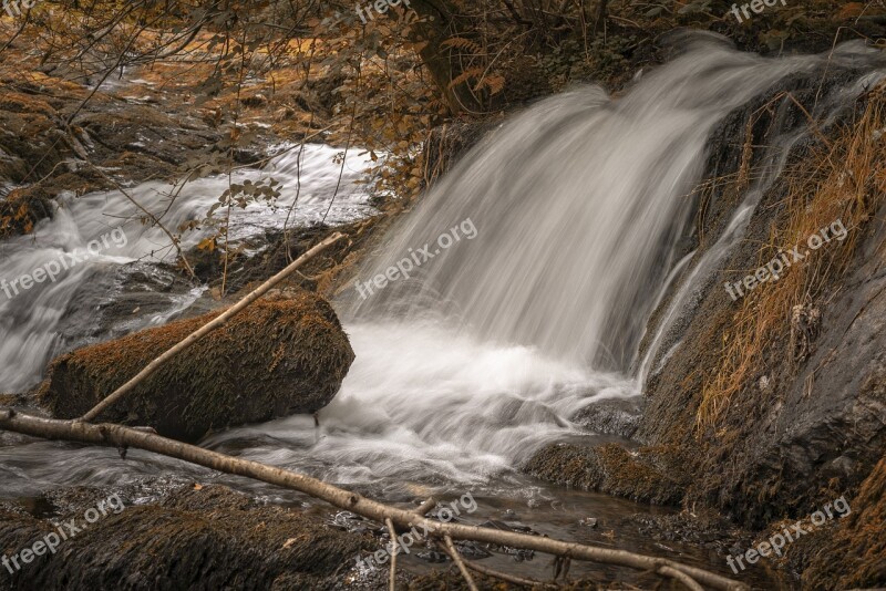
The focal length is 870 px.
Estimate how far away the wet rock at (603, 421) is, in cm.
489.5
